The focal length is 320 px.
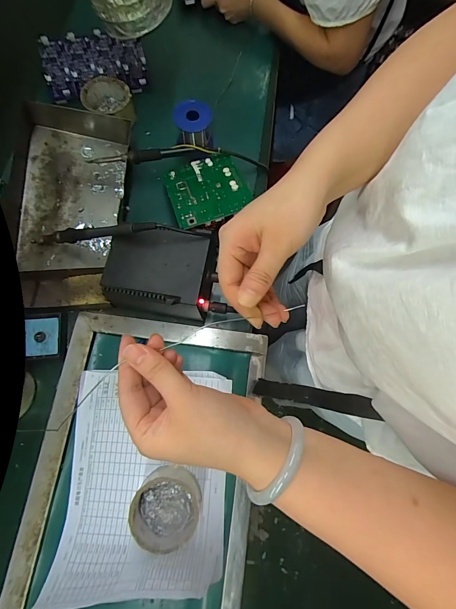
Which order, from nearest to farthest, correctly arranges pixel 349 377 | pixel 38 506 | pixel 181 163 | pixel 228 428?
pixel 228 428 → pixel 349 377 → pixel 38 506 → pixel 181 163

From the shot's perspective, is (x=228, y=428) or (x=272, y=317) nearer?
(x=228, y=428)

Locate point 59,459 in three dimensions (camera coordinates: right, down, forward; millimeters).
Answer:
(-236, 216, 455)

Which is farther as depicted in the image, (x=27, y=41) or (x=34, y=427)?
(x=27, y=41)

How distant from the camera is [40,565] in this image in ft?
1.358

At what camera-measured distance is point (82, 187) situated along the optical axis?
560 mm

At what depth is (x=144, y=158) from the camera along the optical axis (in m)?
0.541

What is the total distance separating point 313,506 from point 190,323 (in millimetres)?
333

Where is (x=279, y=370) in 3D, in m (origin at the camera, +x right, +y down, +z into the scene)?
(0.087, 0.112, 0.550)

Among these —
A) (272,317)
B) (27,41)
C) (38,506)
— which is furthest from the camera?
(27,41)

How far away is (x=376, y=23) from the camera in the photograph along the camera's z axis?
0.638 m

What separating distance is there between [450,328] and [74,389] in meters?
0.472

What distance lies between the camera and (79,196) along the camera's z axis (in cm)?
55.5

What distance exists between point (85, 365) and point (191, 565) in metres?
0.299

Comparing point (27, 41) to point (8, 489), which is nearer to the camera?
point (8, 489)

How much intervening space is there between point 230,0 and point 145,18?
0.284 metres

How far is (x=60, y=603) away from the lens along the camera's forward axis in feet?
1.212

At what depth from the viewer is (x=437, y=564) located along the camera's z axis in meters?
0.207

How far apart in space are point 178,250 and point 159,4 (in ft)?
1.200

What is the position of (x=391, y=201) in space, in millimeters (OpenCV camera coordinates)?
(118, -74, 233)

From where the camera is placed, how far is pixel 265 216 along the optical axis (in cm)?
24.9

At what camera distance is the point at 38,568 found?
1.355 ft

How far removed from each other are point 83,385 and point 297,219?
36.8 cm
